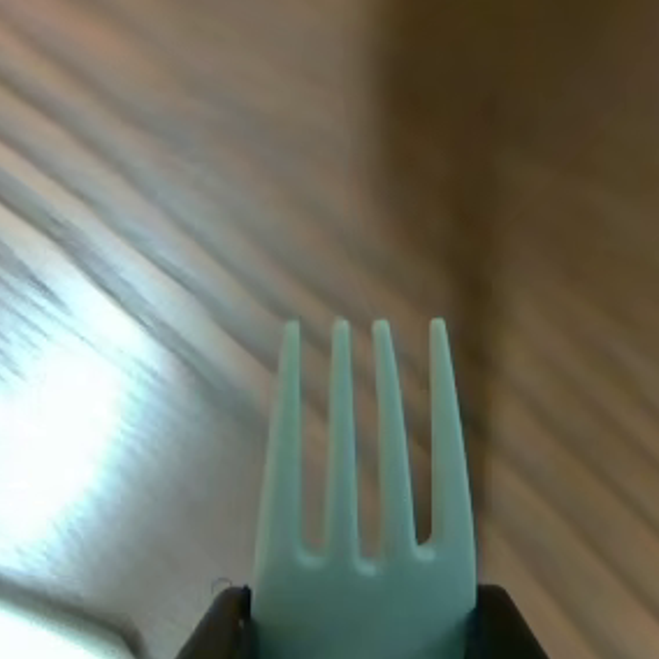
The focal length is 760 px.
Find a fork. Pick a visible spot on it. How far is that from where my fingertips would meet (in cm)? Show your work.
Where the fingertips would meet: pixel (342, 630), depth ~ 9.5 cm
Fork: pixel (360, 618), depth ~ 8.7 cm
Ahead = object depth - fingertip depth = 8.7 - 9.5 = -0.8 cm
Right of the fingertips ~ 0.2 cm
Down from the fingertips ~ -0.4 cm
Straight-line distance = sqrt(ahead**2 + right**2 + down**2) = sqrt((-0.8)**2 + 0.2**2 + (-0.4)**2) = 0.9 cm
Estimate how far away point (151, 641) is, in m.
0.199
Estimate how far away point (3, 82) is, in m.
0.149
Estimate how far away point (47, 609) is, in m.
0.193
